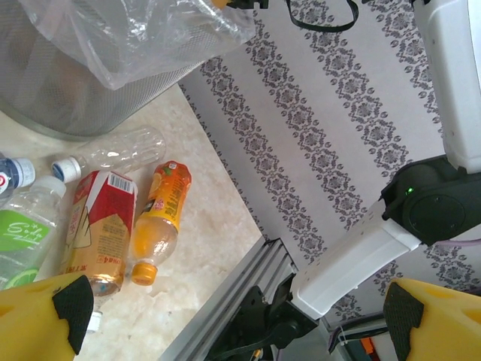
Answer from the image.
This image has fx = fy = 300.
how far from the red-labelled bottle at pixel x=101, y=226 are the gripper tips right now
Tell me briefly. 28.0 centimeters away.
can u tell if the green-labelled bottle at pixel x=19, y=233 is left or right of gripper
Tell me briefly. Looks like left.
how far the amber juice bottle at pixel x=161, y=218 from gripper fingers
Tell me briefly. approx 33.6 centimeters
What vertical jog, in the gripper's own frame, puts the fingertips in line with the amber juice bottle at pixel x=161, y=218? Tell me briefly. Go 15.4 centimeters down.
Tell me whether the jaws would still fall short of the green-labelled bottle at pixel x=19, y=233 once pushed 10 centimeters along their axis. yes
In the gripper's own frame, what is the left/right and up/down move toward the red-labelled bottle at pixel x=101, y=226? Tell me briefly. It's 15.2 centimeters left and 11.6 centimeters down.
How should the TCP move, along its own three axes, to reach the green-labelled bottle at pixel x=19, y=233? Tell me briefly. Move 19.7 centimeters left, 8.5 centimeters down and 14.6 centimeters forward.
